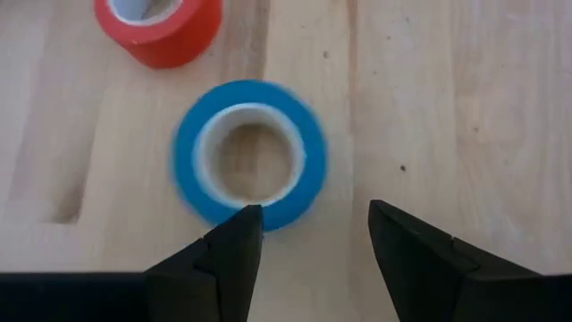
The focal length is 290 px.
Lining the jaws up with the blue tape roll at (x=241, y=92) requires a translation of 31 mm to the left and 40 mm up.
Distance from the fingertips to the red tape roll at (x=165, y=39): 112 mm.
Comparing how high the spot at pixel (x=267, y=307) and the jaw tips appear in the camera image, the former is lower.
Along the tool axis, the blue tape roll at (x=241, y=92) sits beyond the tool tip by 33 mm.
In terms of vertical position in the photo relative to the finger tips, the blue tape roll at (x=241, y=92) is further up.
